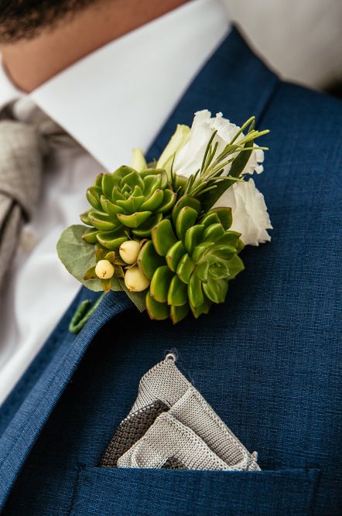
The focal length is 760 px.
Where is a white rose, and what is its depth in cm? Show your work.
Pixel: (201, 141)
Edge pixels: (158, 164), (261, 150)
Size in pixels = √((261 − 158)² + (164 − 150)²) = 104 px
Actual size ≈ 4.1 cm
Distance = focal length × actual size / size in pixels = 760 × 4.1 / 104 = 30.0 cm
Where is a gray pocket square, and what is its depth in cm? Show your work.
Pixel: (174, 428)
Edge pixels: (129, 415), (256, 456)
Size in pixels = √((256 − 129)² + (456 − 415)²) = 133 px
Actual size ≈ 5.3 cm
Distance = focal length × actual size / size in pixels = 760 × 5.3 / 133 = 30.3 cm
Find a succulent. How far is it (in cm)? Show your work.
Pixel: (190, 261)
Edge pixels: (164, 318), (217, 208)
Size in pixels = √((217 − 164)² + (318 − 208)²) = 122 px
Actual size ≈ 4.6 cm
Distance = focal length × actual size / size in pixels = 760 × 4.6 / 122 = 28.7 cm
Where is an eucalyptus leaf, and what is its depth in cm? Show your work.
Pixel: (86, 261)
Edge pixels: (59, 237), (142, 311)
Size in pixels = √((142 − 59)² + (311 − 237)²) = 111 px
Actual size ≈ 4.4 cm
Distance = focal length × actual size / size in pixels = 760 × 4.4 / 111 = 30.1 cm
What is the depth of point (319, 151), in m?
0.362
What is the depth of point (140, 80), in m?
0.403
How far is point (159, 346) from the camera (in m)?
0.325
